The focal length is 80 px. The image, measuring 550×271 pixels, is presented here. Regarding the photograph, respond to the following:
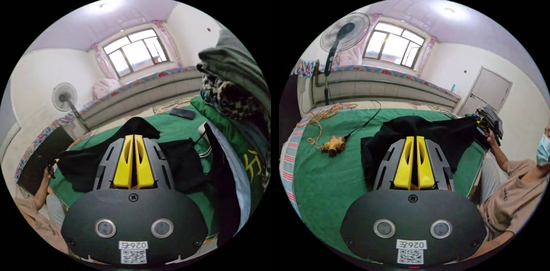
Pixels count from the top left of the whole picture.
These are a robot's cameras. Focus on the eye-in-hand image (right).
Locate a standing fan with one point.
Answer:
[339, 34]

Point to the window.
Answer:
(393,45)

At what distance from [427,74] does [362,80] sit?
10.373ft

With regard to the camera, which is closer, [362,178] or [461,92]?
[362,178]

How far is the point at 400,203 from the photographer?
43 millimetres

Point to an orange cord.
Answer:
(321,116)

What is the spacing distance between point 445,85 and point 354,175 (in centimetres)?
340.8

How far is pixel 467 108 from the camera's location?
7.155ft

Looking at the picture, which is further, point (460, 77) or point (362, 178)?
point (460, 77)

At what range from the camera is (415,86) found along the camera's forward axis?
1.282 m

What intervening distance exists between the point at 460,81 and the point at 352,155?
325.7 centimetres

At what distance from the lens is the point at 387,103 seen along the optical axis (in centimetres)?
72.1

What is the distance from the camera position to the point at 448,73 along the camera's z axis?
225.9cm

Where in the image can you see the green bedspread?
(321, 175)

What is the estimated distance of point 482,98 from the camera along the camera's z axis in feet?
5.655

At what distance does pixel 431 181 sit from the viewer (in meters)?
0.064

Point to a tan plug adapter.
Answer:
[333,144]

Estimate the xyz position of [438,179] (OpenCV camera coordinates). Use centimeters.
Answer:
(2.1, 3.7, 6.5)

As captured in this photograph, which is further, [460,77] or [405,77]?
[460,77]

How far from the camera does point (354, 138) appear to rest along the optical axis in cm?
31.9

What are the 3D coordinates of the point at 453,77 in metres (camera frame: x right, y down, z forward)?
(1.363, -2.174, 2.203)

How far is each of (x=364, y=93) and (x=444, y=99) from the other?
1905 mm

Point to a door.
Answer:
(489, 90)
